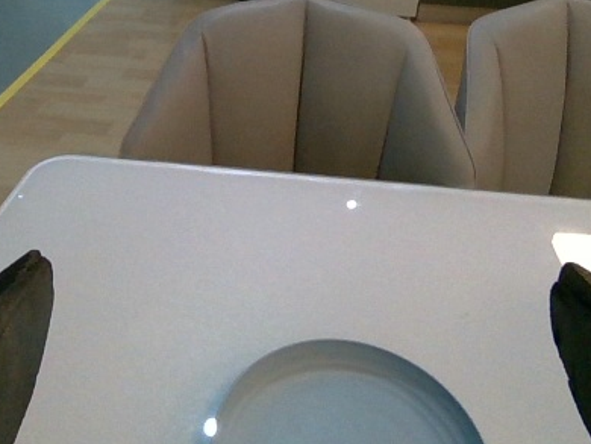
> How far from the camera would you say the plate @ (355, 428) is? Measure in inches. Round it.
around 18 inches
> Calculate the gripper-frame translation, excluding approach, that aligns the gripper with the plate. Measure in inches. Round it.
right 3 inches, down 14 inches
